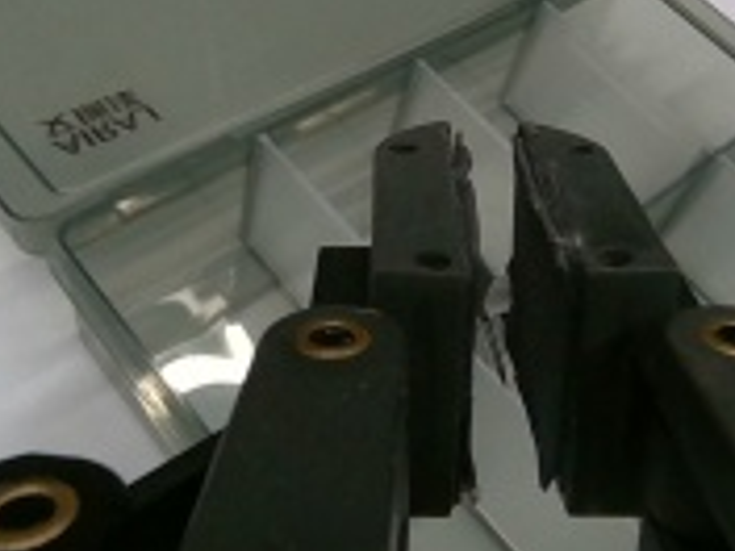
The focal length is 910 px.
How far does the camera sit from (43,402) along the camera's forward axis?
0.203 m

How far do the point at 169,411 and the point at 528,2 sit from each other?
0.487 feet

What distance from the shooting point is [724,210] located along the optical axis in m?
0.230

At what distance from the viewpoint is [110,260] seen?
0.223 m

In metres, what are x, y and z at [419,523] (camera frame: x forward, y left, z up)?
(0.203, -0.012, -0.054)

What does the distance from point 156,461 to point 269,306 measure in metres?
0.045

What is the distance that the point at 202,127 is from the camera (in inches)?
9.50

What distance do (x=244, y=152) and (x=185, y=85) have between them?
0.199 ft

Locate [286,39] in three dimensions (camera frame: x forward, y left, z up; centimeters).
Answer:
(26.8, 2.4, 7.1)

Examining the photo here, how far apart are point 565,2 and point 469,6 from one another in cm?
4.3

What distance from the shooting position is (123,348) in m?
0.172

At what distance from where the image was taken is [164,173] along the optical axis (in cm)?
19.3

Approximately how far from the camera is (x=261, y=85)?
256 mm

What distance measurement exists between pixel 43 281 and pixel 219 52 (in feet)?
0.277

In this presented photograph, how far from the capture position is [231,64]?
0.258 m

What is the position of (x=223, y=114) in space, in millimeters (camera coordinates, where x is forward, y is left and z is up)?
(246, 39, 44)

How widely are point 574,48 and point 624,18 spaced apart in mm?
43

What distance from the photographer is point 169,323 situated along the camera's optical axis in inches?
8.54
